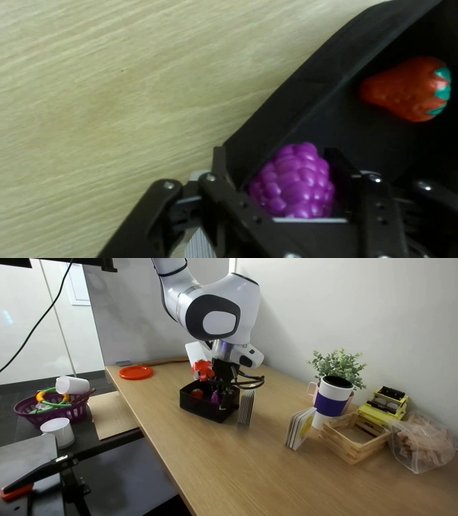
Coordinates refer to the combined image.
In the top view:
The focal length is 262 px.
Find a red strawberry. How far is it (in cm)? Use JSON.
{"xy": [408, 89], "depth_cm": 18.2}
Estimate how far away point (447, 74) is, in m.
0.173
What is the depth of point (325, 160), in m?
0.161
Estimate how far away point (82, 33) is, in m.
0.169
